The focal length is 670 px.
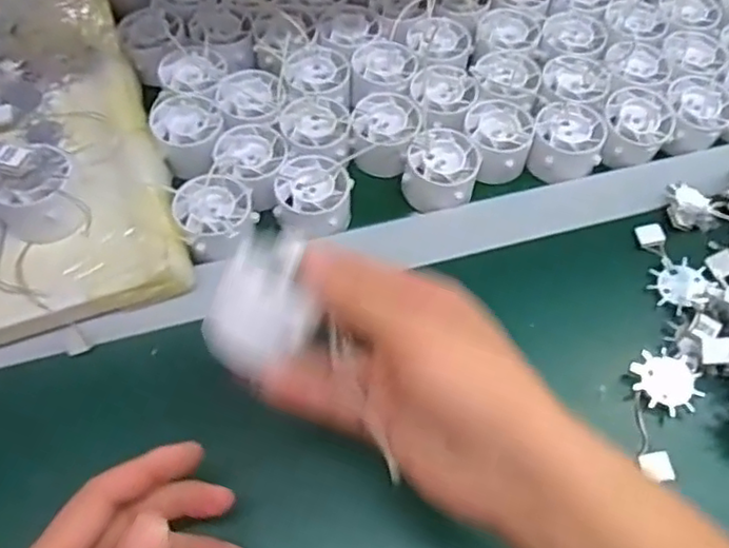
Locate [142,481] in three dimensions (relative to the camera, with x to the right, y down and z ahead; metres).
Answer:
(-0.100, 0.094, 0.303)

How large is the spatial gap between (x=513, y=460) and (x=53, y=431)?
260 millimetres

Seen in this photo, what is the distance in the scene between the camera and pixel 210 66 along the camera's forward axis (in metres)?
0.496

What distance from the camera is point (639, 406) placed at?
392mm

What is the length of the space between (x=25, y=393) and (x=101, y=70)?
24.9cm

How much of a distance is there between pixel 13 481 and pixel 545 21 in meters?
0.486

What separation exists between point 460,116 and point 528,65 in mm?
75

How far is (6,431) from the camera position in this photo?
1.238 feet

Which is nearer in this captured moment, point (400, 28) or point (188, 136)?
point (188, 136)

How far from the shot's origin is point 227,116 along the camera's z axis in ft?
1.550

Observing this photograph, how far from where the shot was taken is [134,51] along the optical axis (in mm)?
502

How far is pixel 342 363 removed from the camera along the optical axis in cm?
31.3

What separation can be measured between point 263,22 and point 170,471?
1.163 ft

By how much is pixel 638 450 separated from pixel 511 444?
0.509ft

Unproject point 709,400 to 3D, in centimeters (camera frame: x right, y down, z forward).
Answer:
(20.3, 7.5, 39.3)

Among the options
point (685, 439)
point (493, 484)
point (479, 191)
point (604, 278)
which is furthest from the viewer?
point (479, 191)

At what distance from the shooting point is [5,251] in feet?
1.344

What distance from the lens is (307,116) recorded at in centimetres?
47.6

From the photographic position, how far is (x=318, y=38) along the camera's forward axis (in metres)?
0.516

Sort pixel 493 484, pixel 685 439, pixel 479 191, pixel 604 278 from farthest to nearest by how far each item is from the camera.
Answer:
pixel 479 191 > pixel 604 278 > pixel 685 439 > pixel 493 484

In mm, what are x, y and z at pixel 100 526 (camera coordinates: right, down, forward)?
(-115, 110, 291)

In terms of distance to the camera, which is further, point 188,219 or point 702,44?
point 702,44

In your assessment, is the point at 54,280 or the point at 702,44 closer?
the point at 54,280
